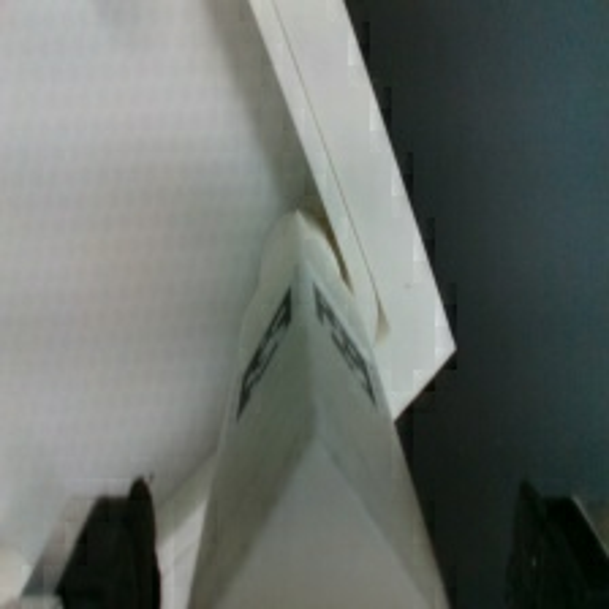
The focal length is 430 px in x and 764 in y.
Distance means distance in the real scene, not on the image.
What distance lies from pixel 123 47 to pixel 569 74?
18.9 cm

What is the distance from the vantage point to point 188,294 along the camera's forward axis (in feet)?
0.617

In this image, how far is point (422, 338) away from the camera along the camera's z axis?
174mm

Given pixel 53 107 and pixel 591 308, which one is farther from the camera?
pixel 591 308

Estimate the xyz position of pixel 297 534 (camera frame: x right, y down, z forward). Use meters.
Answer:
(-0.002, 0.020, 0.064)

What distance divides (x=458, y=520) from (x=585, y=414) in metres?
0.071

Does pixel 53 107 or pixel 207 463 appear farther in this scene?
pixel 207 463

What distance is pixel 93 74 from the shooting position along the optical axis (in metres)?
0.171

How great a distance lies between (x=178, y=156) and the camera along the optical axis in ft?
0.585

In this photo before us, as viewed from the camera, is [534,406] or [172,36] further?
[534,406]

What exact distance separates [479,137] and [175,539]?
163 mm

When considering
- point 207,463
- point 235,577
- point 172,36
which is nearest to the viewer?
point 235,577

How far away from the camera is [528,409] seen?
0.216 metres

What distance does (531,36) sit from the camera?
0.611 feet

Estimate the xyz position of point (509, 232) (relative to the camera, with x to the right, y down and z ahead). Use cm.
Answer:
(9.3, -1.8, 20.0)

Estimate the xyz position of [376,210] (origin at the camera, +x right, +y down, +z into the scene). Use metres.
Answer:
(0.026, -0.019, 0.164)

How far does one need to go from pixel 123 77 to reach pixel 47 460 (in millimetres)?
104

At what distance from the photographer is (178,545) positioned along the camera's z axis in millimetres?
178

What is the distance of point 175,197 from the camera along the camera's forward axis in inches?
7.12

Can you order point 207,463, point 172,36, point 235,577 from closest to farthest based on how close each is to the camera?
point 235,577 < point 172,36 < point 207,463

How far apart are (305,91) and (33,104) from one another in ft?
0.358

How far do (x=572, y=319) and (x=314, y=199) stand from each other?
13.2 centimetres

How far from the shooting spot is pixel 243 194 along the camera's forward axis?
183 mm
